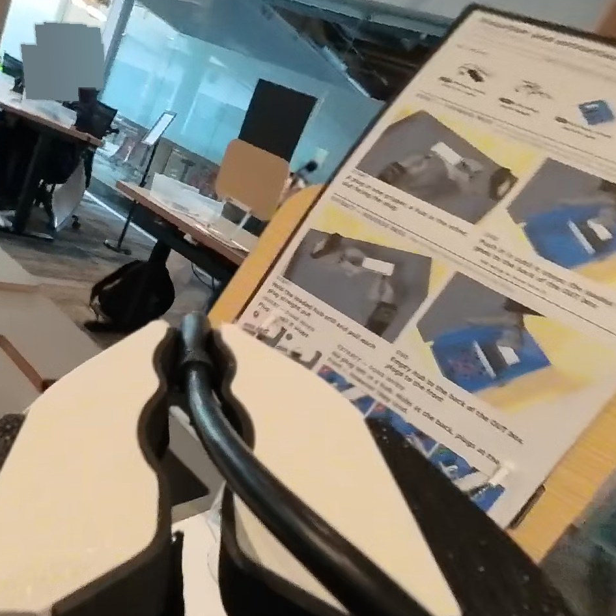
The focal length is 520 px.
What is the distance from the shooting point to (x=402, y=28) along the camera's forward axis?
4.373 meters

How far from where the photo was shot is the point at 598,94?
527mm

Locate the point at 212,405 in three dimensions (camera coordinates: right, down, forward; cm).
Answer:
(-1.9, 1.9, 9.8)

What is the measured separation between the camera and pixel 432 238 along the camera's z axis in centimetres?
49.5

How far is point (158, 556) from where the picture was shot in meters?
0.064

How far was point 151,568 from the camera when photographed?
63mm

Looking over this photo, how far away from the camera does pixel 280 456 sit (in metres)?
0.086

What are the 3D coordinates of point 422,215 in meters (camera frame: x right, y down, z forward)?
(0.090, -0.075, 0.504)

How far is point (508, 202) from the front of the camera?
0.495m

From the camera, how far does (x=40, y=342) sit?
0.725 metres

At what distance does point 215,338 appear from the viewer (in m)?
0.119
